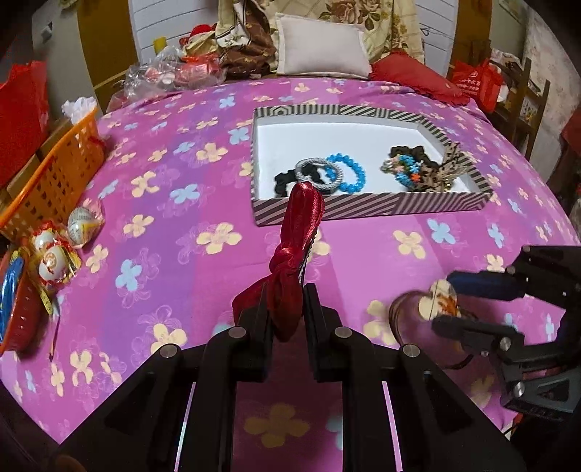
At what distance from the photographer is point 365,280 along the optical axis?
188mm

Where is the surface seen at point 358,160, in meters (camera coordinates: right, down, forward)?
(0.098, -0.107, 0.287)

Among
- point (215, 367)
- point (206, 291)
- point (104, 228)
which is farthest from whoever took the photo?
point (104, 228)

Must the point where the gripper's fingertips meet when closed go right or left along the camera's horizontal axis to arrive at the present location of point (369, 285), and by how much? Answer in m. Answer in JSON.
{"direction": "right", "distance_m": 0.073}

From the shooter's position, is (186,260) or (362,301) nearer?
(362,301)

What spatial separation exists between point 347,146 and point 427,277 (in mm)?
218

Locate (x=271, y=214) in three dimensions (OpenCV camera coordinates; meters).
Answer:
(-0.015, -0.022, 0.209)

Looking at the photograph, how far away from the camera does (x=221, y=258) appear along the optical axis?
204 millimetres

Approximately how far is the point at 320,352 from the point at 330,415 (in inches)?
4.10

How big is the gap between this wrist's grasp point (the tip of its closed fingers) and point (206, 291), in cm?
9.0

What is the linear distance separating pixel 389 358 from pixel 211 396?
0.202 feet

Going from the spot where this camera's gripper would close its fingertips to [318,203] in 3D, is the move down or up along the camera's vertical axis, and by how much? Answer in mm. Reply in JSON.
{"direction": "up", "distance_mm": 54}

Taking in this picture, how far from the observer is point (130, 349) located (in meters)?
0.147

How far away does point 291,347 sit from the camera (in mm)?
156

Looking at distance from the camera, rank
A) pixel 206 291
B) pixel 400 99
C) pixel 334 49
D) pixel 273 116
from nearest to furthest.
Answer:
pixel 206 291 → pixel 273 116 → pixel 400 99 → pixel 334 49

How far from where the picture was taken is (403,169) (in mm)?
257

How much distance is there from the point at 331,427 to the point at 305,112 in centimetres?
41.2

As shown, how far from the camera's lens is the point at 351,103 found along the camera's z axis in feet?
1.358

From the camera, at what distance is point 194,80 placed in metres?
0.600

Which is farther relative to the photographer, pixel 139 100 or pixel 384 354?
pixel 139 100

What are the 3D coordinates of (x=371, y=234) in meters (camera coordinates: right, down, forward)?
(0.085, -0.003, 0.216)

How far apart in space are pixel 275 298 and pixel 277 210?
121mm

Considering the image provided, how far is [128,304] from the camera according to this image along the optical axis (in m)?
0.173

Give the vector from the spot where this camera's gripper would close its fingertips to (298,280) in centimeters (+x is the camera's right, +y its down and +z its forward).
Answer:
(0.6, -1.3, -2.0)

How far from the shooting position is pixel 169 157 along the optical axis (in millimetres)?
311

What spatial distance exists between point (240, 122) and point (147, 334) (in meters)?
0.370
